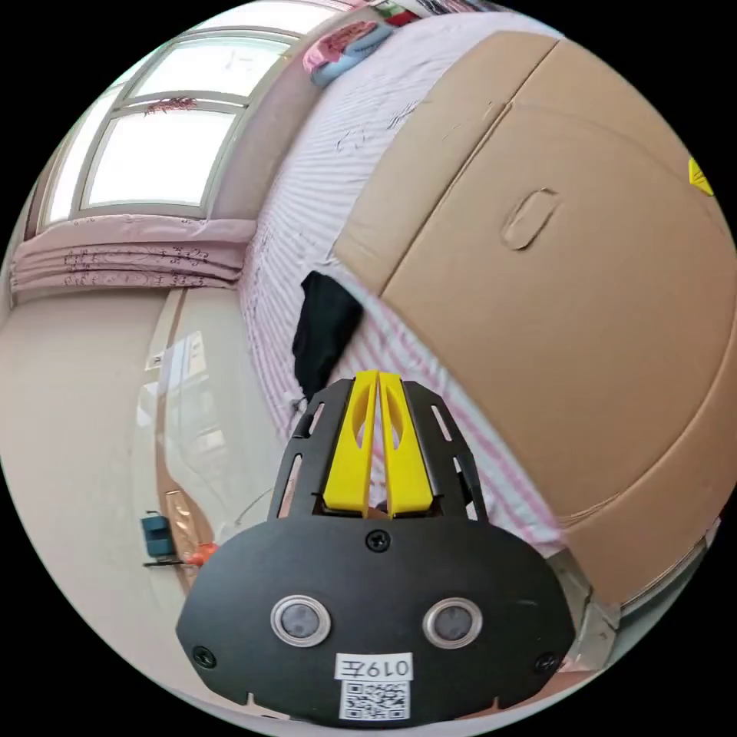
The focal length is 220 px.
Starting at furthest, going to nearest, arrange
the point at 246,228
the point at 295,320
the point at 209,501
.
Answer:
the point at 246,228 → the point at 295,320 → the point at 209,501

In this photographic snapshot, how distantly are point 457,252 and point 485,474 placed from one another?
0.34 metres

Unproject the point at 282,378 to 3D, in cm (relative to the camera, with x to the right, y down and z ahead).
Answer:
(-33.1, 1.9, 75.8)

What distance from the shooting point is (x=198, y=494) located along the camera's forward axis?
0.44 m

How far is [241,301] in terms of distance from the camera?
1.26m

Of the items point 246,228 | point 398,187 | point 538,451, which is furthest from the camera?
point 246,228

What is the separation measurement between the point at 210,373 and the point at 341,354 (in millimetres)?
702

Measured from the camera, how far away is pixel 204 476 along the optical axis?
19.45 inches

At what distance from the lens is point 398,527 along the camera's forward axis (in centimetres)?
5.0

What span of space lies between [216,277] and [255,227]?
0.48 meters

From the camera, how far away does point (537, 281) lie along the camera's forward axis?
21.5 cm

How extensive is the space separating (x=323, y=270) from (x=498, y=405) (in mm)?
575

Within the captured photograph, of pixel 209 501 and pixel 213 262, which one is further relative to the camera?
pixel 213 262

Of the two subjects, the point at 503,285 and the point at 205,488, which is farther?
the point at 205,488

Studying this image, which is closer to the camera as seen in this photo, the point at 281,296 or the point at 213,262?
the point at 281,296

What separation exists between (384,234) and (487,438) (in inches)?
16.78

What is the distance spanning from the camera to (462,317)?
0.30m

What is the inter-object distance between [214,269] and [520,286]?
6.059ft

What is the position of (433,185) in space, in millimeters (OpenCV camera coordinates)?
(113, -350, 301)

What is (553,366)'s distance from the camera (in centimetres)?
21.0

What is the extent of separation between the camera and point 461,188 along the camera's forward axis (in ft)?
0.87

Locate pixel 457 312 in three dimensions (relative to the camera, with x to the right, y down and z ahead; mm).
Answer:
(129, -92, 303)

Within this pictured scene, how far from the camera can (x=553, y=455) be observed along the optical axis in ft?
0.68
